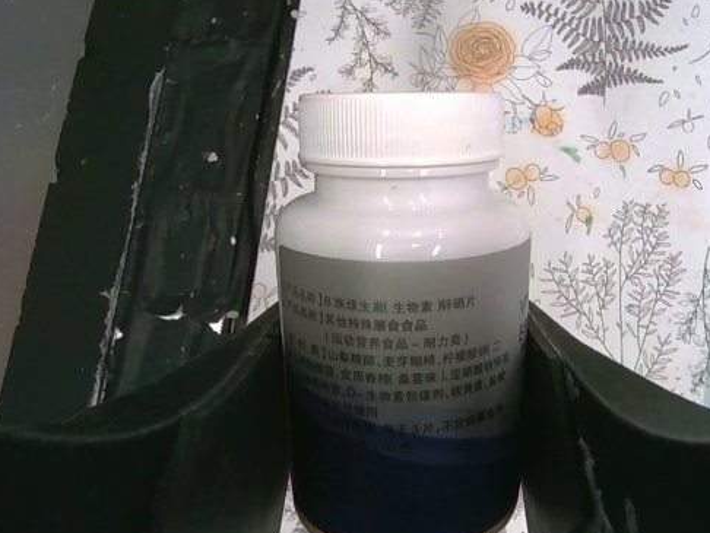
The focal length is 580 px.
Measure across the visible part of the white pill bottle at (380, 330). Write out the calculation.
True size ≈ 4.6 cm
Edges: (281, 330), (526, 330)
Apparent size = 526 − 281 = 245 px
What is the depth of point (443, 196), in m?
0.096
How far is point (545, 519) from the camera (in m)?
0.106
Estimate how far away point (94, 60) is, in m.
0.351
